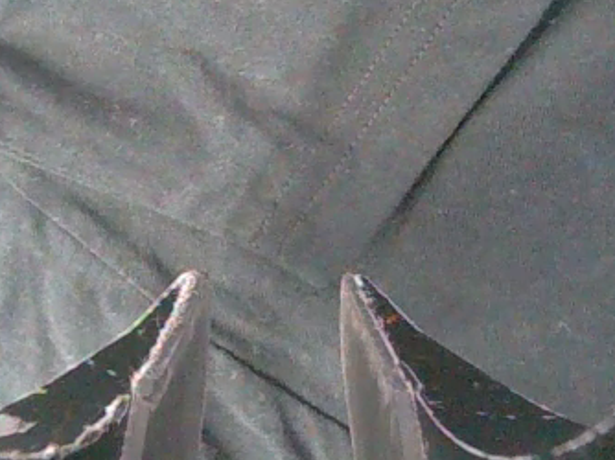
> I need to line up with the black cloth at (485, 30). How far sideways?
Right 4.4 cm.
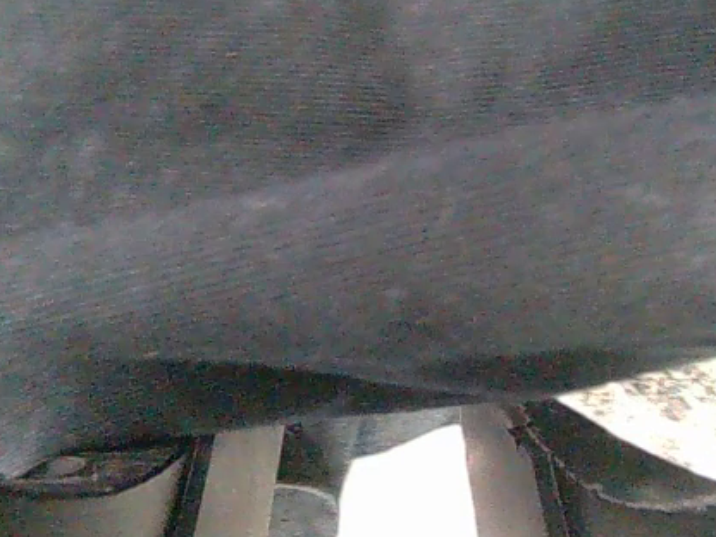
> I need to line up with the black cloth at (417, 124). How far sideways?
Right 0.7 cm.
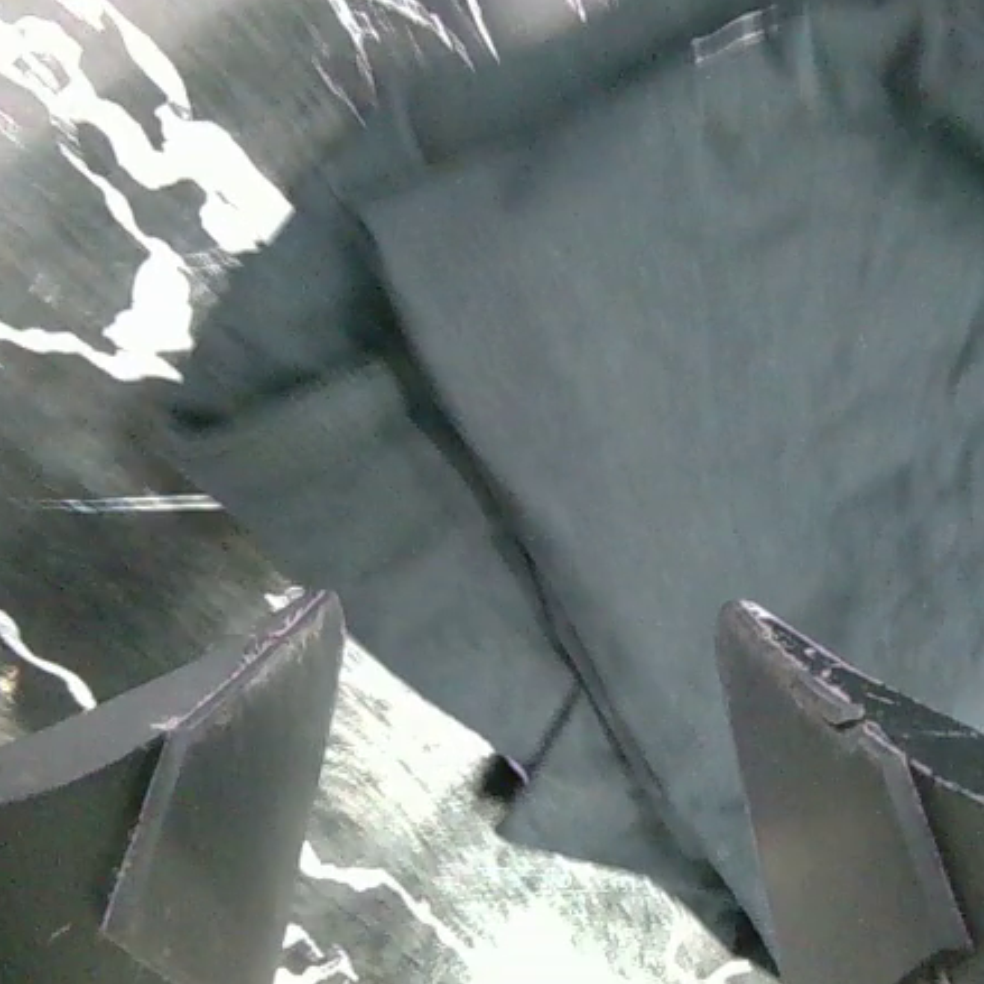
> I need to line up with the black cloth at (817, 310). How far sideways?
Right 7.4 cm.
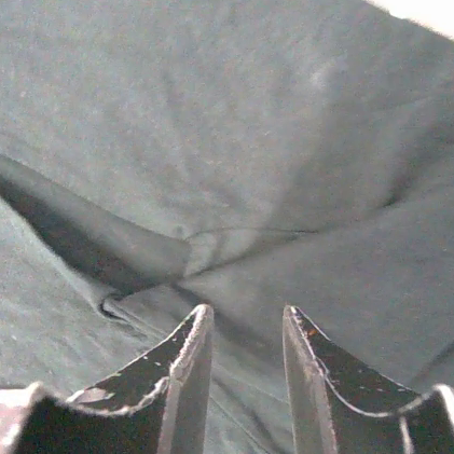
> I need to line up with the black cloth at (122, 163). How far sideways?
Left 5.6 cm.
